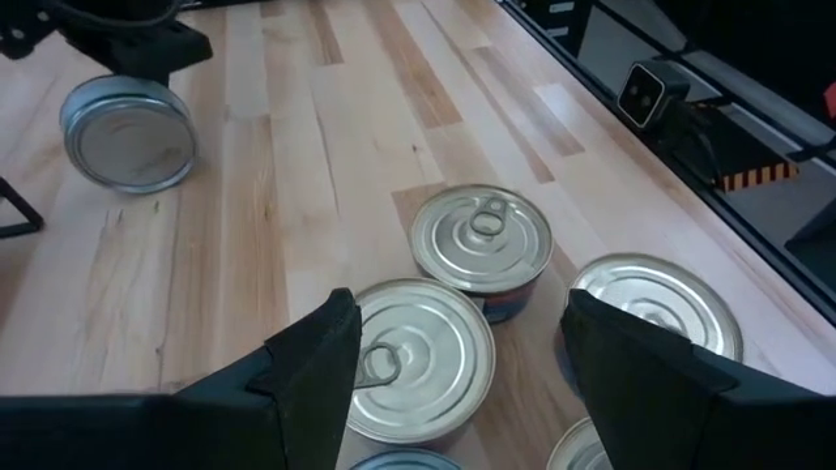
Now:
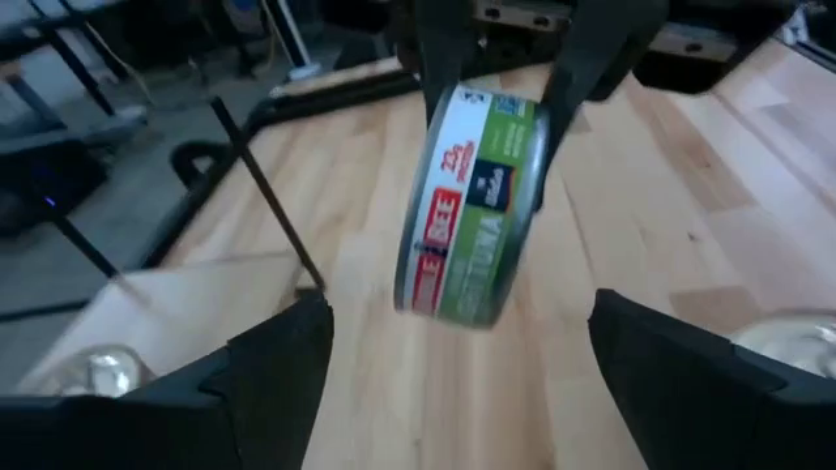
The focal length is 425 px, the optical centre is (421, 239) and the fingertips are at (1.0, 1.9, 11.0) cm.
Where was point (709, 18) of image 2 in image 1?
out of view
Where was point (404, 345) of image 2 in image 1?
[145, 260]
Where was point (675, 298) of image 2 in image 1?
[396, 195]
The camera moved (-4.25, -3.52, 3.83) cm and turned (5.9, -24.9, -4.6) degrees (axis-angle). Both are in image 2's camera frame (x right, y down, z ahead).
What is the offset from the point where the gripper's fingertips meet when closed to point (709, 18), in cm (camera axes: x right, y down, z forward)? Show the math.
Same point in image 1: out of view, so can't triangulate
Depth by eye ~ 15.4 cm
Right of the camera ~ 10.6 cm
Down from the camera ~ -8.1 cm
Offset = (right, down, depth) - fingertips = (10.6, -8.1, 15.4) - (1.0, 1.9, 11.0) = (9.6, -10.0, 4.4) cm
Between the fingers? no
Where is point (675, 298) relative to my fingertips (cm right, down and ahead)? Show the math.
Same point in image 1: (396, 195)
Lens distortion: small
Corrected for the turn = (396, 195) rotated by (-5.9, 24.9, 4.6) degrees = (590, 244)
Disparity in x = 590 - 675 = -85 px
Pixels from centre = 590 - 421 = 169 px
Depth = (focal length * move right - pixels from centre * move ahead) / disparity = (425 * (-4.25) - 169 * 3.83) / (-85) = (-1806.25 - 647.27) / (-85) = -2453.52 / (-85) = 28.9 cm
Right of the camera ~ 17.5 cm
Down from the camera ~ 4.1 cm
Offset = (right, down, depth) - fingertips = (17.5, 4.1, 28.9) - (1.0, 1.9, 11.0) = (16.5, 2.2, 17.9) cm
Between the fingers? no
